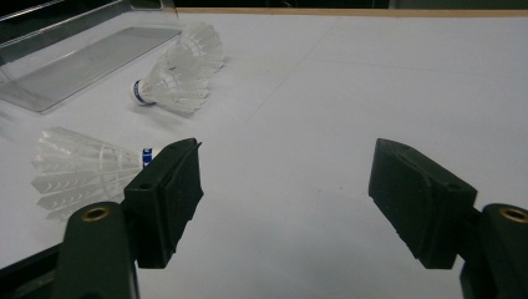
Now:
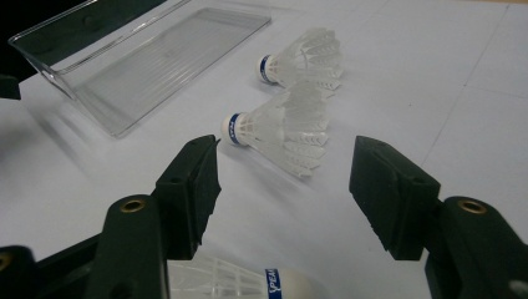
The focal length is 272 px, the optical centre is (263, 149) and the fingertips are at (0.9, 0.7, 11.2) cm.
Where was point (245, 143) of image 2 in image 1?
[150, 101]
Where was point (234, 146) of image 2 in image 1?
[141, 106]
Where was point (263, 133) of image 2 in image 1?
[160, 91]
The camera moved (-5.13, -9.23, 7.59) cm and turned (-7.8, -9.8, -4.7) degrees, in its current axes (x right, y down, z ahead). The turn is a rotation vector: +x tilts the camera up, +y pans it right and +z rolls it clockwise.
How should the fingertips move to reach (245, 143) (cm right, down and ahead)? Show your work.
Match in image 1: (150, 101)
Lens distortion: small
Corrected for the turn = (150, 101) rotated by (7.8, 9.8, 4.7) degrees = (204, 58)
Shift in y = 58 − 143 = -85 px
Pixels from centre = 58 − 149 = -91 px
Depth = (focal length × move down − pixels from centre × move ahead) ÷ shift = (272 × (-9.23) − (-91) × 7.59) ÷ (-85) = (-2510.56 − (-690.69)) ÷ (-85) = -1819.87 ÷ (-85) = 21.4 cm
Right of the camera = (x − centre x) × depth ÷ focal length = (245 − 263) × 21.4 ÷ 272 = -1.4 cm
Down from the camera = (y − centre y) × depth ÷ focal length = (143 − 149) × 21.4 ÷ 272 = -0.5 cm
Offset = (right, down, depth) − fingertips = (-1.4, -0.5, 21.4) − (0.9, 0.7, 11.2) = (-2.3, -1.2, 10.2) cm
Between the fingers? no
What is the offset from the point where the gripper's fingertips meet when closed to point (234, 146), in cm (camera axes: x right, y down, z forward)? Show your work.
Match in image 1: (141, 106)
Lens distortion: small
Corrected for the turn = (141, 106) rotated by (7.8, 9.8, 4.7) degrees = (196, 63)
Shift in y = 63 − 146 = -83 px
Pixels from centre = 63 − 149 = -86 px
Depth = (focal length × move down − pixels from centre × move ahead) ÷ shift = (272 × (-9.23) − (-86) × 7.59) ÷ (-83) = (-2510.56 − (-652.74)) ÷ (-83) = -1857.82 ÷ (-83) = 22.4 cm
Right of the camera = (x − centre x) × depth ÷ focal length = (234 − 263) × 22.4 ÷ 272 = -2.4 cm
Down from the camera = (y − centre y) × depth ÷ focal length = (146 − 149) × 22.4 ÷ 272 = -0.2 cm
Offset = (right, down, depth) − fingertips = (-2.4, -0.2, 22.4) − (0.9, 0.7, 11.2) = (-3.3, -0.9, 11.2) cm
Between the fingers? no
